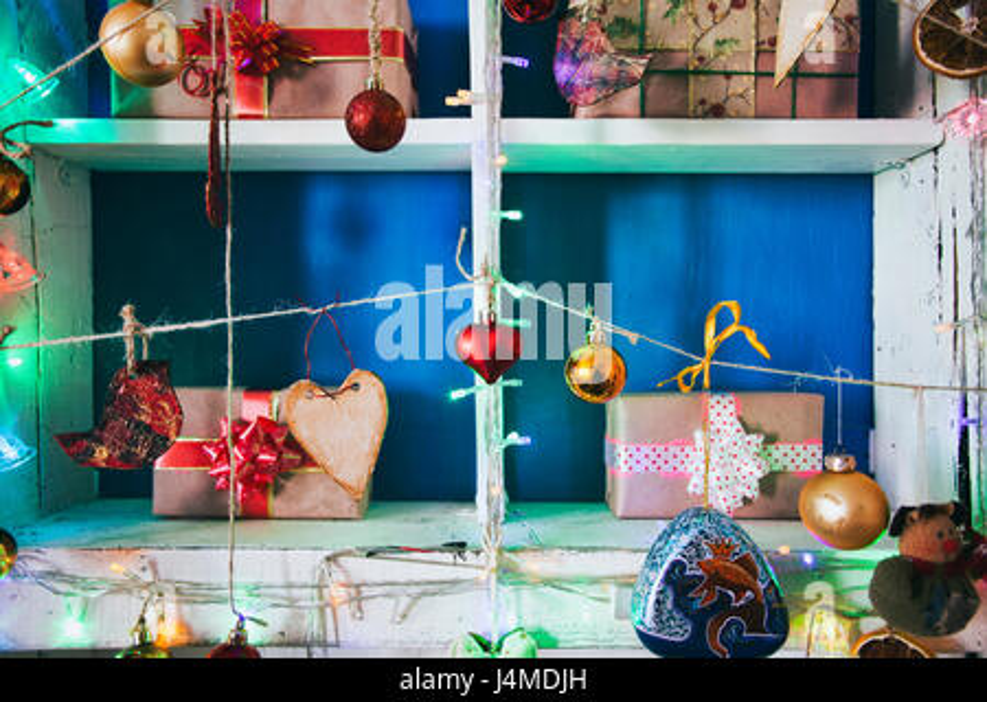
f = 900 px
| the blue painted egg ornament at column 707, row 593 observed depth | 22.2 in |
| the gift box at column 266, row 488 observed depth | 28.0 in |
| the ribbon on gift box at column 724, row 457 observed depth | 27.3 in |
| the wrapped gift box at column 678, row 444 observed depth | 27.8 in |
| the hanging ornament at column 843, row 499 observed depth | 22.4 in |
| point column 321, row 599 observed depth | 25.7 in |
